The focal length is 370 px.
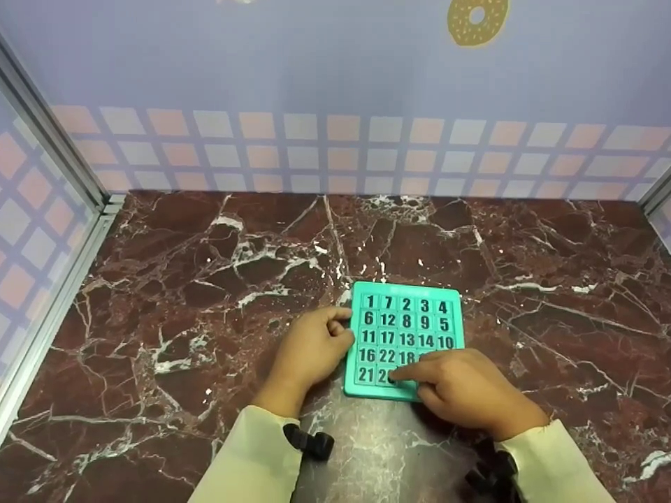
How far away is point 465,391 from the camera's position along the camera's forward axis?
44.1cm

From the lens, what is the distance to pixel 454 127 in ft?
2.203

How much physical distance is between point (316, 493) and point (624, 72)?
2.677 ft

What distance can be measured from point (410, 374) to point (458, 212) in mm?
398

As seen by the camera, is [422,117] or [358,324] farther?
[422,117]

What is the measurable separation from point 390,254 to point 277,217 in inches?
9.47

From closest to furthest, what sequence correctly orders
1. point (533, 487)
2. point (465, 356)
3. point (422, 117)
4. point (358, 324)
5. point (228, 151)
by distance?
point (533, 487) → point (465, 356) → point (358, 324) → point (422, 117) → point (228, 151)

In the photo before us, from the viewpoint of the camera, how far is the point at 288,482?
0.428 metres

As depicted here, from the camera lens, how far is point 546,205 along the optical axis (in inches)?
30.85

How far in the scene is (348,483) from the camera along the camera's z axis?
0.467 meters

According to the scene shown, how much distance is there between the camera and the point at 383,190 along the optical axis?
79.3cm

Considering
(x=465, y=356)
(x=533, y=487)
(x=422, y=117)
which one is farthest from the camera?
(x=422, y=117)

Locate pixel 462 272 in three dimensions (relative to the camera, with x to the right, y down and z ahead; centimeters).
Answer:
(23.8, 3.8, 66.8)

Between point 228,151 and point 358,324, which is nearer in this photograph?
point 358,324

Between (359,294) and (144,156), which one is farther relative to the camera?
(144,156)

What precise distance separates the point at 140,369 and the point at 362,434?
33.8cm

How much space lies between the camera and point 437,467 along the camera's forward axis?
474 millimetres

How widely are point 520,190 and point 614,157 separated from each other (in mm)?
187

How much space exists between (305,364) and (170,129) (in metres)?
0.495

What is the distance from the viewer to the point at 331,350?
507mm

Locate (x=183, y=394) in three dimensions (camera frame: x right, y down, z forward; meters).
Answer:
(-0.216, 0.204, 0.539)

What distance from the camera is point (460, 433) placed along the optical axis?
0.501 metres

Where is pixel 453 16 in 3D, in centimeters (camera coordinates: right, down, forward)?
(17.4, -34.5, 53.5)
